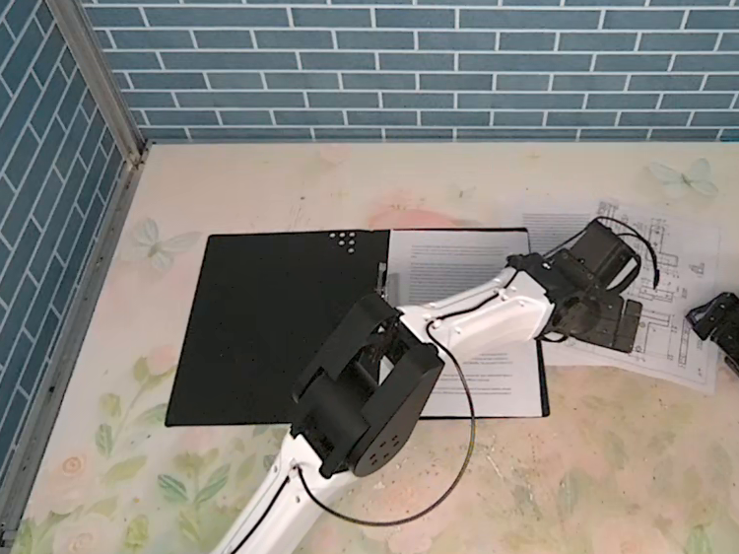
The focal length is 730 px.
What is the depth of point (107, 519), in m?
0.848
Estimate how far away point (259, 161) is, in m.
1.228
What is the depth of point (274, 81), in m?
1.186
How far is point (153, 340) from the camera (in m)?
0.998
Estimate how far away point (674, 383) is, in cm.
96.7
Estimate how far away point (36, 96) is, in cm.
100.3
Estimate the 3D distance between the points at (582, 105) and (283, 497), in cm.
83.1
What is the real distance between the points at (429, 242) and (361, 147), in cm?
24.3
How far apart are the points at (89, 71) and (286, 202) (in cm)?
36.6
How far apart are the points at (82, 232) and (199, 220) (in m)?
0.179
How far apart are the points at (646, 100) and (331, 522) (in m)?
0.809
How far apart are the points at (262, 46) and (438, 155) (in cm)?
33.4
